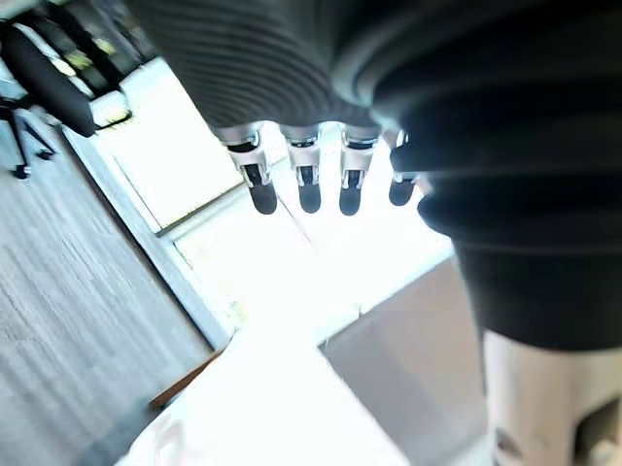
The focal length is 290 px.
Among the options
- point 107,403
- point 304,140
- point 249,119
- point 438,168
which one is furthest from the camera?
point 107,403

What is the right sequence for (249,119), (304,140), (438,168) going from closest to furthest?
(438,168), (249,119), (304,140)

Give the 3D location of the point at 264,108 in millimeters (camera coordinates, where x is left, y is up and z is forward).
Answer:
(16, 40, 87)

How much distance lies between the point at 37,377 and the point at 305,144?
3.419 feet

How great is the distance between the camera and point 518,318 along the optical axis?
0.07m

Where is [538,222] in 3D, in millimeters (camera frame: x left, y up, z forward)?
(-42, 4, 56)

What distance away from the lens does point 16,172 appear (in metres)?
1.07

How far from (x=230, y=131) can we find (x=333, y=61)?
4.9 centimetres

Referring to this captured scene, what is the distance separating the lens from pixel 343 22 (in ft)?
0.18

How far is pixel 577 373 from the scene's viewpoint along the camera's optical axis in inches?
2.54

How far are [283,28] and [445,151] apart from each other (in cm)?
4.5

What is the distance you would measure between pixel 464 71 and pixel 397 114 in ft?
0.05

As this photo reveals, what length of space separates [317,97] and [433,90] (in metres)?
0.04

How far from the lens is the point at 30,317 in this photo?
0.84 metres

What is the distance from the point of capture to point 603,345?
0.199 ft

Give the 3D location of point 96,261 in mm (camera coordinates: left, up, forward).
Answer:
(907, -78, 1204)

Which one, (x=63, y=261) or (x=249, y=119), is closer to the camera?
(x=249, y=119)

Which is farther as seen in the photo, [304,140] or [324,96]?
[304,140]

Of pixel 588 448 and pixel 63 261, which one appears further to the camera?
pixel 63 261

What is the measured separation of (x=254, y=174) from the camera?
0.464 ft

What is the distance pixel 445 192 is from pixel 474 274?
0.02 metres

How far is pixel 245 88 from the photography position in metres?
0.08

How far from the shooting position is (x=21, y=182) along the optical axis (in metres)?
1.07
